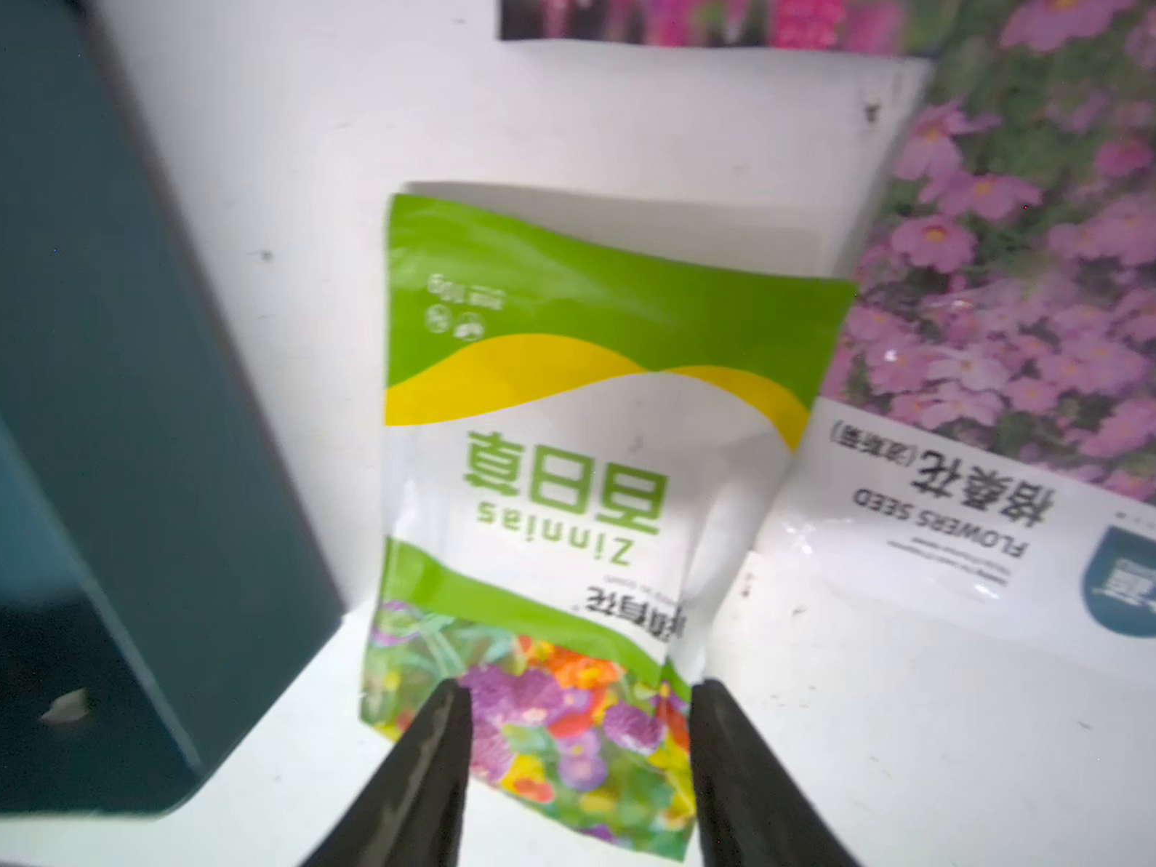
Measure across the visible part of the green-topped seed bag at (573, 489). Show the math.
Physical span ≈ 16.3 cm
Edges: (511, 793), (623, 251)
Apparent span = √((623 − 511)² + (793 − 251)²) = 553 px
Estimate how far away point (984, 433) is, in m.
0.12
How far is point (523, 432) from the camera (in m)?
0.14
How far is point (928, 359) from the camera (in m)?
0.11
